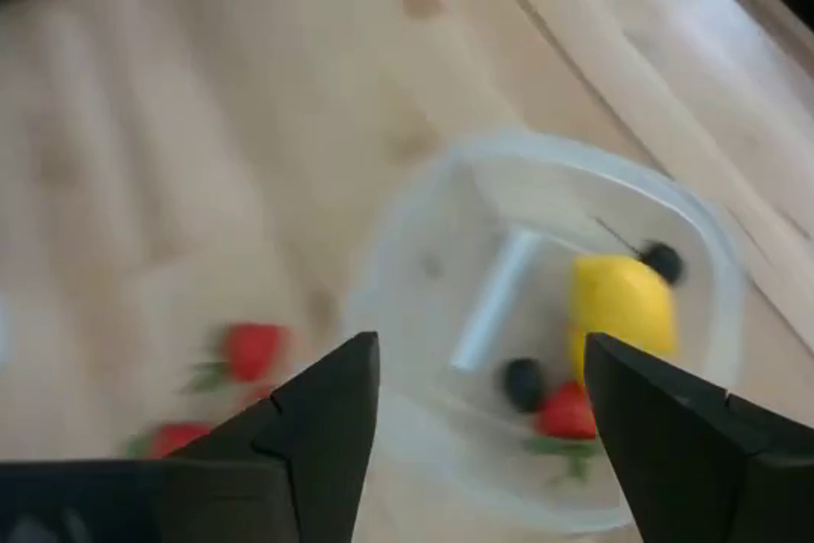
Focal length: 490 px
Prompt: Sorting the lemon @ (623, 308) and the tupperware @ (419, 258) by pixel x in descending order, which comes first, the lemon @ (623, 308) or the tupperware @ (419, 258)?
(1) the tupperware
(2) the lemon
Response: 2

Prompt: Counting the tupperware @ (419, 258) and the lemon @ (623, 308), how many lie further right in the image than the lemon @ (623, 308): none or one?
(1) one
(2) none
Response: 2

